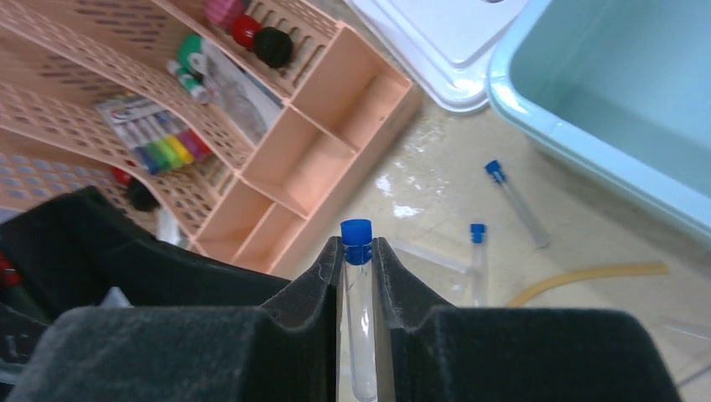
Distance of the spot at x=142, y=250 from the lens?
17.1 centimetres.
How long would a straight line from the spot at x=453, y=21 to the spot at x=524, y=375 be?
It comes to 37.6 centimetres.
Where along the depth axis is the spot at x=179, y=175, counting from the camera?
Its depth is about 44.4 centimetres.
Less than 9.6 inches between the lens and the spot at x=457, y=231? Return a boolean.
false
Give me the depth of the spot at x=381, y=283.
Somewhere near 9.5 centimetres.
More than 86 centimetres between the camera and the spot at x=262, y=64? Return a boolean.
false
